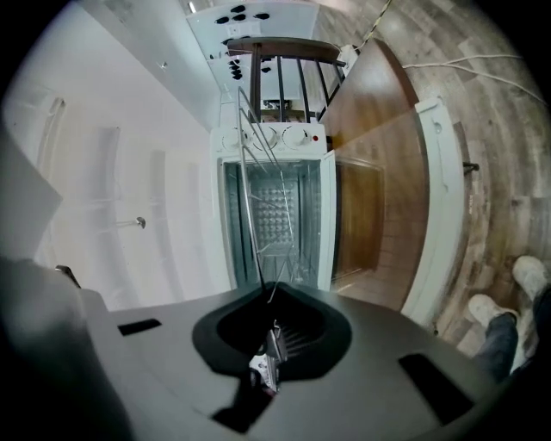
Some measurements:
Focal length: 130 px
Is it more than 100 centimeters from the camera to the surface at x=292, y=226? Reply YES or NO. NO
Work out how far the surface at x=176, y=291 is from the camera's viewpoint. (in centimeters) 289 centimeters
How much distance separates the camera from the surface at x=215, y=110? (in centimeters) 285 centimeters
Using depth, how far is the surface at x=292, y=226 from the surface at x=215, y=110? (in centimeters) 421 centimeters
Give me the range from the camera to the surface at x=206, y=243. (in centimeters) 464 centimeters
